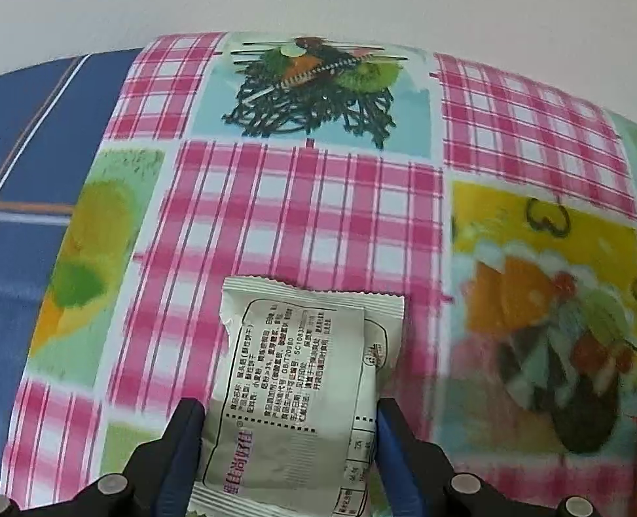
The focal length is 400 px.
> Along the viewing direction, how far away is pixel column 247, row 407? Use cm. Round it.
10 cm
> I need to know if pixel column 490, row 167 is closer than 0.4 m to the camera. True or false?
True
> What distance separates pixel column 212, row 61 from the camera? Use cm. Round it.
20 cm
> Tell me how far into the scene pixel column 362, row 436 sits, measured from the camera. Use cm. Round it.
10 cm
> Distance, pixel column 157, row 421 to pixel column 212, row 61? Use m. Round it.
0.19 m
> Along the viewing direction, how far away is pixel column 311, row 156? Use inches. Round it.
7 in
